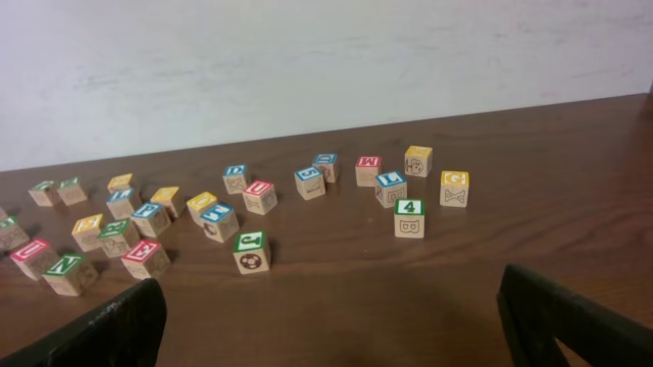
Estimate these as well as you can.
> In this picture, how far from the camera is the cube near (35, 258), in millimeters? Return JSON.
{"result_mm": 362}
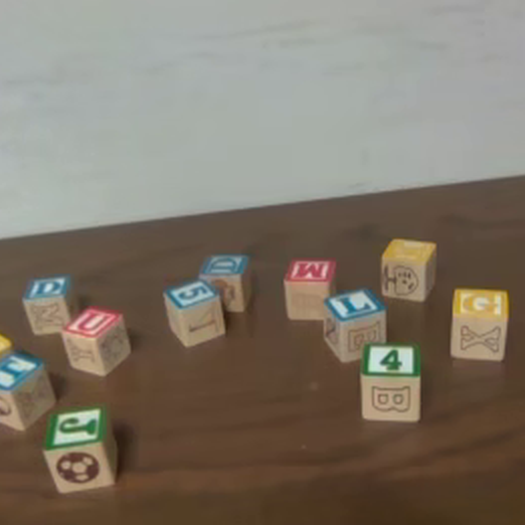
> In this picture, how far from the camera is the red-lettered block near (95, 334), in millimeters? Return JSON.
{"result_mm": 407}
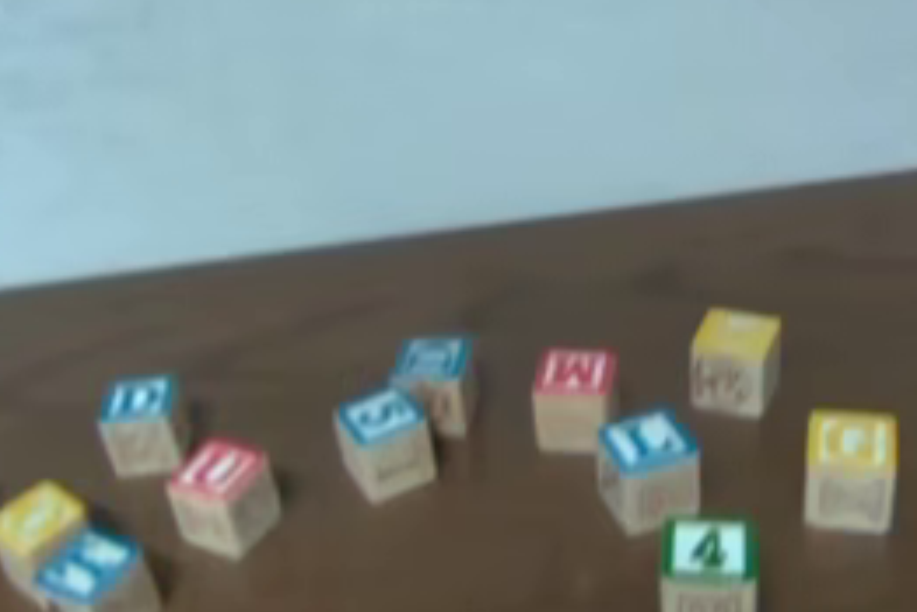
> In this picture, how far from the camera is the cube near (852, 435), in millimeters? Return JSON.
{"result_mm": 411}
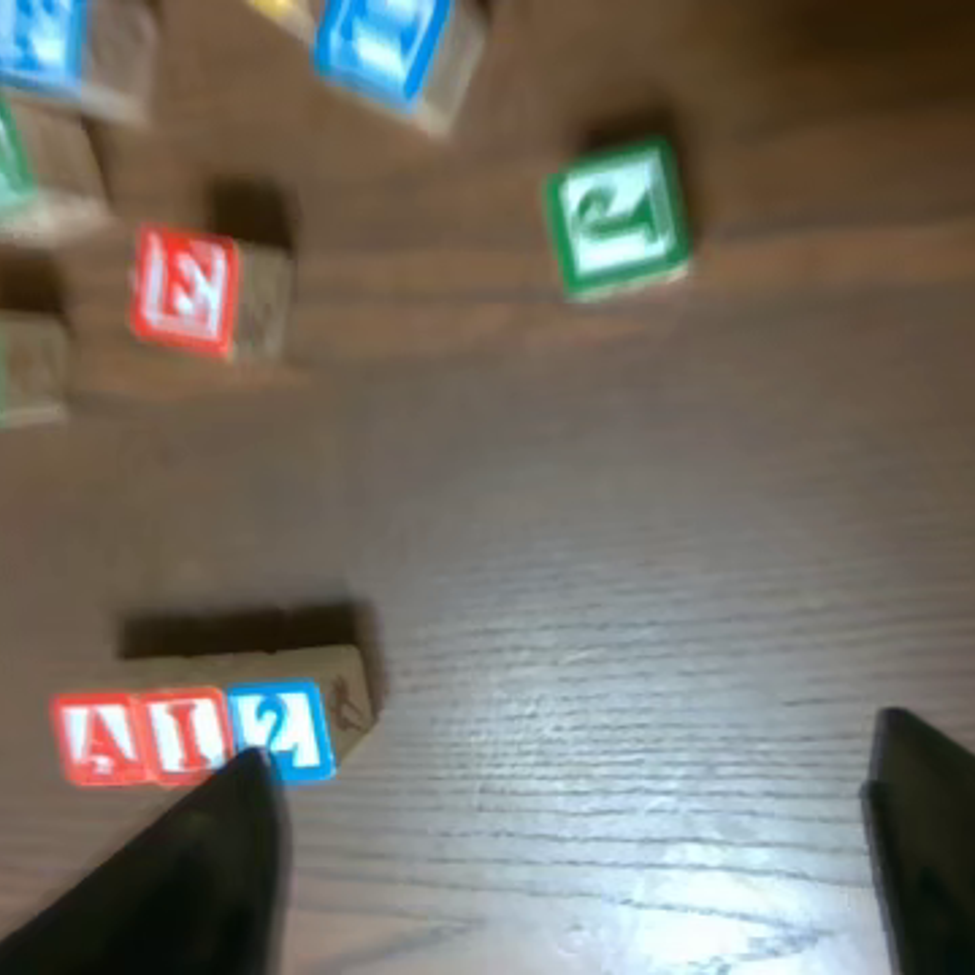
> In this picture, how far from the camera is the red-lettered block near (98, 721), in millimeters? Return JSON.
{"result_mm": 262}
